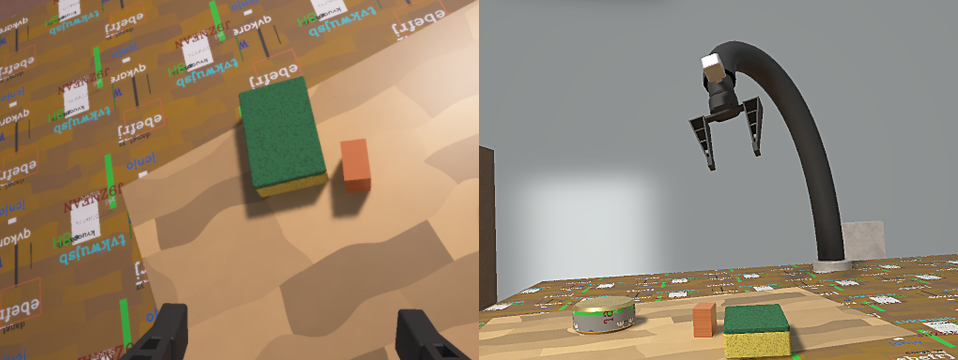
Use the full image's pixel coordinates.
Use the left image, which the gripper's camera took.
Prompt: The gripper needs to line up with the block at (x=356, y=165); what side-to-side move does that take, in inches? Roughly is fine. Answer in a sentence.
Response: The horizontal offset in the image from the tool tip to the block at (x=356, y=165) is 3 inches to the right.

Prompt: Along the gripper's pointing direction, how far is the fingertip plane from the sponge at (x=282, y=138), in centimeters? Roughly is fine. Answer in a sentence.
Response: In the pointing direction, the distance still to close between the jaws and the sponge at (x=282, y=138) is 26 centimeters.

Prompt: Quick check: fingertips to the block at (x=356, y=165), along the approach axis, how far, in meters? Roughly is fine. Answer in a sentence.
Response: The approach-axis offset between the TCP and the block at (x=356, y=165) is 0.23 meters.

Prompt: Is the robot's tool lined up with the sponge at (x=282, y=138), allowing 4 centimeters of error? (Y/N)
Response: Y.

